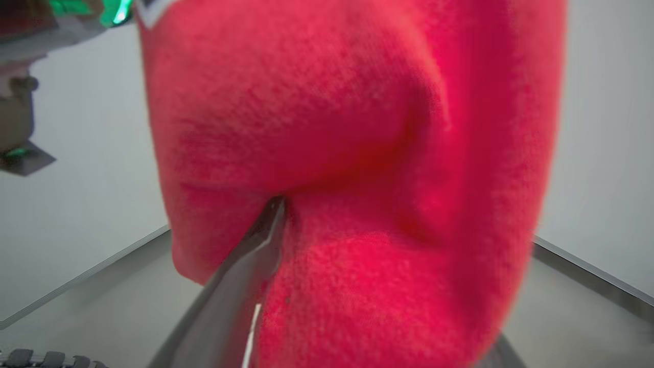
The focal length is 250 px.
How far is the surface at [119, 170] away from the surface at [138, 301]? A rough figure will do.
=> 10 inches
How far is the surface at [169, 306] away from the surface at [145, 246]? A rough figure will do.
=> 7 inches
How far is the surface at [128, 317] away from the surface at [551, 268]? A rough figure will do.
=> 37 inches
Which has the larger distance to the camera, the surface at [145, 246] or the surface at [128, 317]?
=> The surface at [145, 246]
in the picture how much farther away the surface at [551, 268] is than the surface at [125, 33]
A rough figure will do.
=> 9 inches
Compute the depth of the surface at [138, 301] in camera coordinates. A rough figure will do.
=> 19 inches
